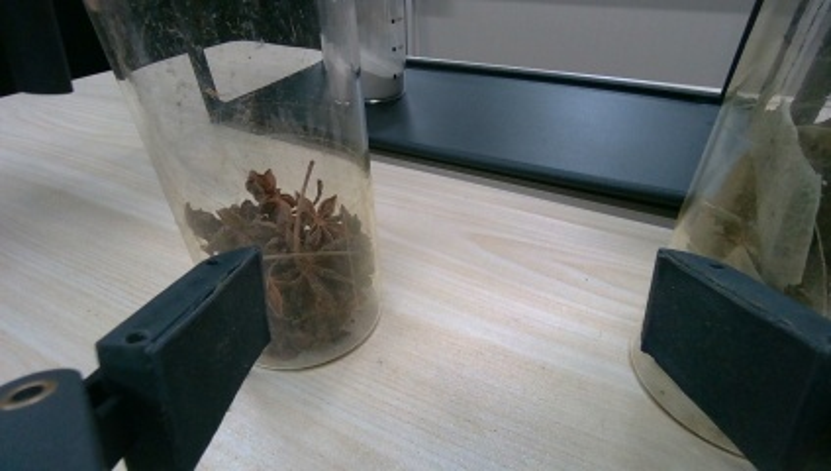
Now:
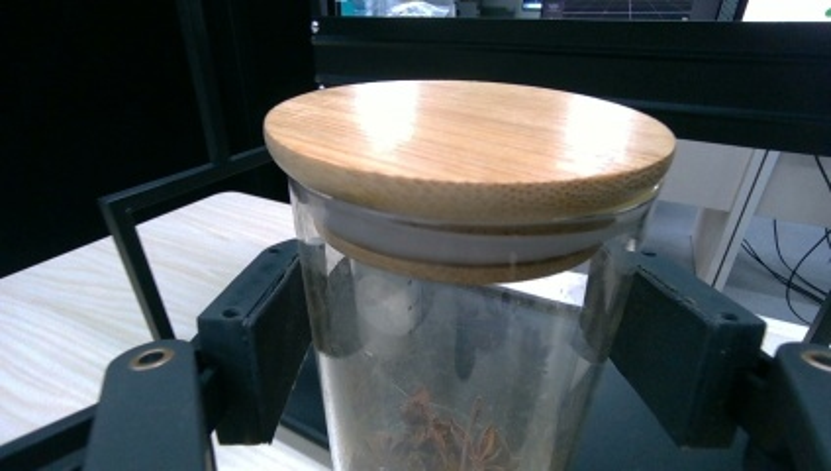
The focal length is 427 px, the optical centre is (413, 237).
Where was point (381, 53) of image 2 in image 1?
out of view
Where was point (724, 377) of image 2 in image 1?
out of view
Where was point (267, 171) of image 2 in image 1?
hidden
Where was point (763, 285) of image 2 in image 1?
hidden
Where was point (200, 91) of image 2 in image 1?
out of view
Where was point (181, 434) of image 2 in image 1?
on the gripper
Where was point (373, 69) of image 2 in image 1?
out of view
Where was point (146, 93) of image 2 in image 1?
out of view
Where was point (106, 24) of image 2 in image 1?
out of view
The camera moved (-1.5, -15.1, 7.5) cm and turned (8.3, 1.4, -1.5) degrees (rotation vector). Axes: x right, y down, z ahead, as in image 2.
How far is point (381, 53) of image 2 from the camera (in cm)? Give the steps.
In image 1: out of view, so can't triangulate
Depth: about 32.8 cm
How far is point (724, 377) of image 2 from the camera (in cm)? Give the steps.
In image 1: out of view, so can't triangulate
Depth: about 6.9 cm
